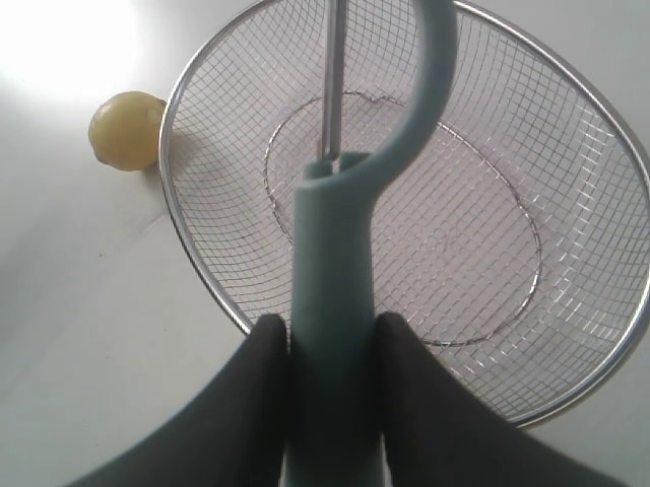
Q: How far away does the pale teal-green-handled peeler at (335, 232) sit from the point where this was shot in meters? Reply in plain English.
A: The estimated depth of the pale teal-green-handled peeler at (335, 232) from the camera is 0.108 metres.
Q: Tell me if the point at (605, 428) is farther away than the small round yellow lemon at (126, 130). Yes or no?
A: No.
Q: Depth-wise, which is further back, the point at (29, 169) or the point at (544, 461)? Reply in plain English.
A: Checking the point at (29, 169) against the point at (544, 461), the farther from the camera turns out to be the point at (29, 169).
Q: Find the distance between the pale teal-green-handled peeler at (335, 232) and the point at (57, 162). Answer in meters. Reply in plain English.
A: Measured point to point, the pale teal-green-handled peeler at (335, 232) and the point at (57, 162) are 0.451 metres apart.
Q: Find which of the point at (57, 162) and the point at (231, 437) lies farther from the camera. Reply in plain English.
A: Between the point at (57, 162) and the point at (231, 437), the object deeper in the scene is the point at (57, 162).
